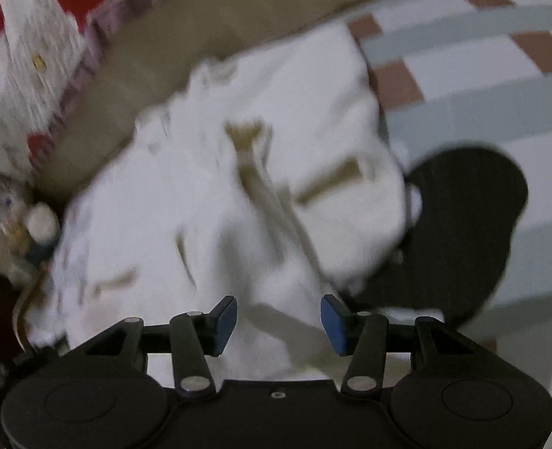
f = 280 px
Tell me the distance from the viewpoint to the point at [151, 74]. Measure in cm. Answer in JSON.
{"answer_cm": 43.8}
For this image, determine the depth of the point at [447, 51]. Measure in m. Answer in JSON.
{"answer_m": 0.244}
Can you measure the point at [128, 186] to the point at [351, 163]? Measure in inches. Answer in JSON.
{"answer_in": 16.3}
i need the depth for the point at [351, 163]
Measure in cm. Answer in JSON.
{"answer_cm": 21.8}
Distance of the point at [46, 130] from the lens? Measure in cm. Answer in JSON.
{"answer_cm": 50.8}
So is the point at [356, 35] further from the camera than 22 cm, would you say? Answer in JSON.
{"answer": true}
